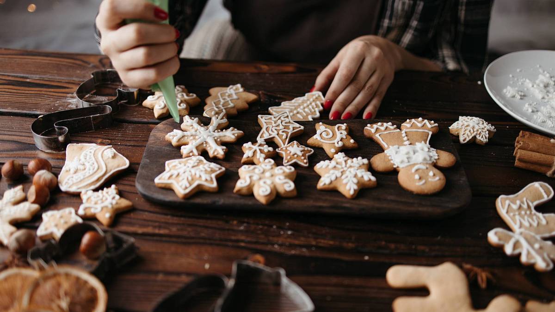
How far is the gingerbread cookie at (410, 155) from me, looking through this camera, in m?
Approximately 0.577 m

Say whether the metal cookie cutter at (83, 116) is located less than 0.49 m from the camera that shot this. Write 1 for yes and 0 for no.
0

